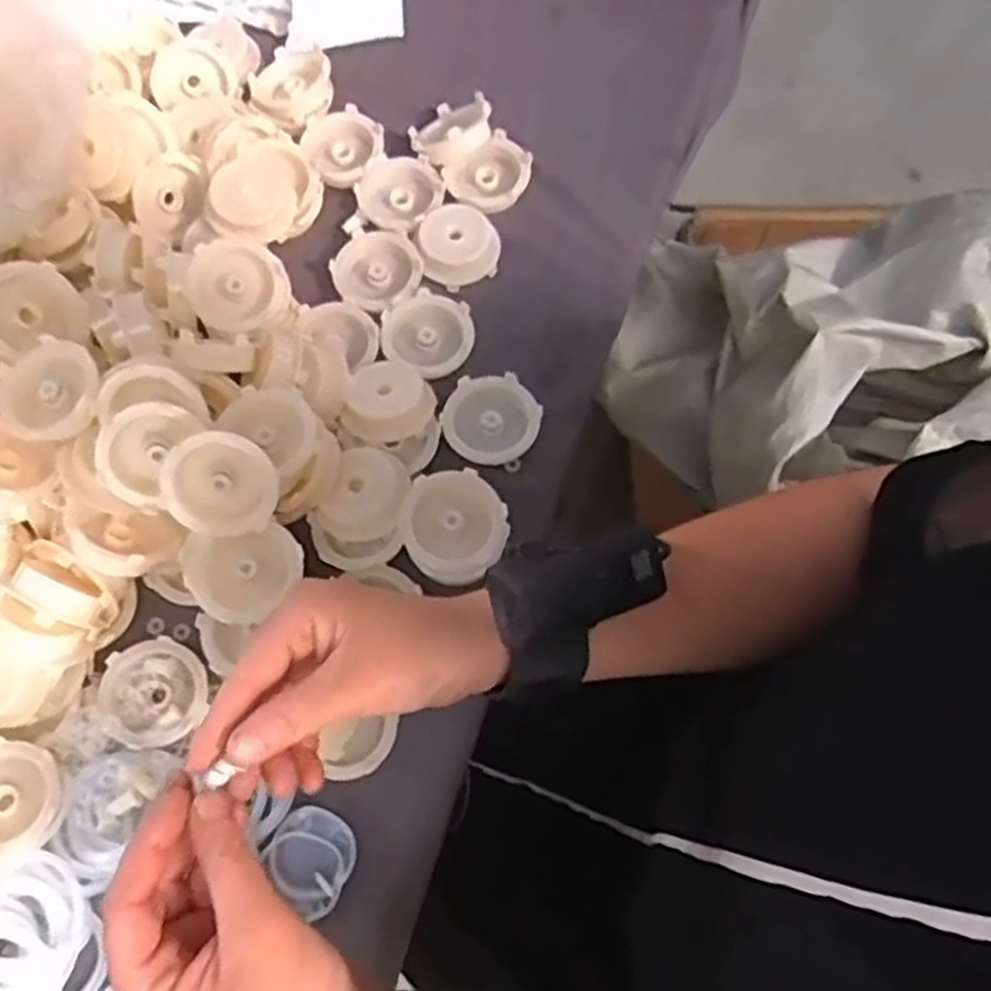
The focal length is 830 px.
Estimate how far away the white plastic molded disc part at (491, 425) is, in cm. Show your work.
Endpoints: (439, 419), (541, 419)
Real size ~ 5.8 cm
Apparent size = 541 - 439 = 102 px
Depth = focal length * real size / apparent size = 830 * 5.8 / 102 = 47.2 cm
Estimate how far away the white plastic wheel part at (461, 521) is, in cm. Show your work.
Endpoints: (454, 470), (454, 586)
Real size ~ 6.2 cm
Apparent size = 586 - 470 = 116 px
Depth = focal length * real size / apparent size = 830 * 6.2 / 116 = 44.4 cm
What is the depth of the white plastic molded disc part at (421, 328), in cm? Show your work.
Endpoints: (380, 333), (475, 333)
Real size ~ 5.7 cm
Apparent size = 475 - 380 = 95 px
Depth = focal length * real size / apparent size = 830 * 5.7 / 95 = 49.8 cm
